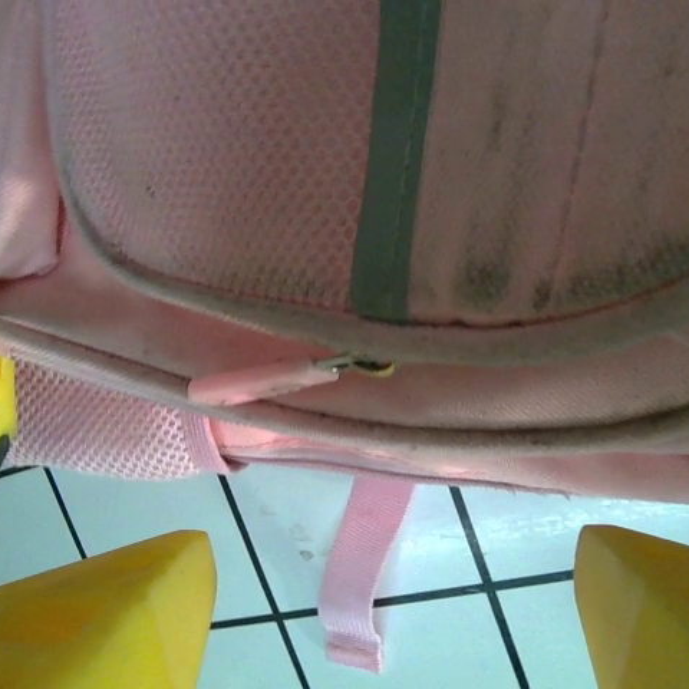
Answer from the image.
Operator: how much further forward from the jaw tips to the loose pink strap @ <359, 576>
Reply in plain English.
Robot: The forward distance from the fingertips along the gripper's pointing direction to the loose pink strap @ <359, 576> is 0.102 m.
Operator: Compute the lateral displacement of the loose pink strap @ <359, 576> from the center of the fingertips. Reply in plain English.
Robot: The off-center distance of the loose pink strap @ <359, 576> from the gripper centerline is 0.011 m left.
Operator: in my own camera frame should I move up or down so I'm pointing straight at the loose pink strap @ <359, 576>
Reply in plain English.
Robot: Seen from the hand camera, aiming at the loose pink strap @ <359, 576> calls for a shift down.
